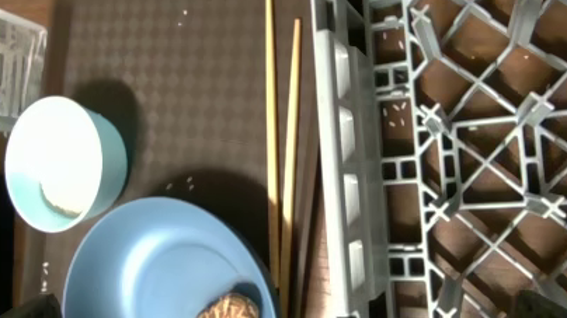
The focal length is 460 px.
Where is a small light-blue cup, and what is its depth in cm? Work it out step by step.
Pixel: (58, 125)
Edges: (7, 185), (120, 134)
Size in pixels = √((120 − 7)² + (185 − 134)²) = 124 px
Actual size ≈ 12.1 cm
Depth = focal length × actual size ÷ size in pixels = 460 × 12.1 ÷ 124 = 44.9 cm
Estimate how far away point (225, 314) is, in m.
0.36
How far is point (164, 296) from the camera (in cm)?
40.3
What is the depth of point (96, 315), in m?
0.40
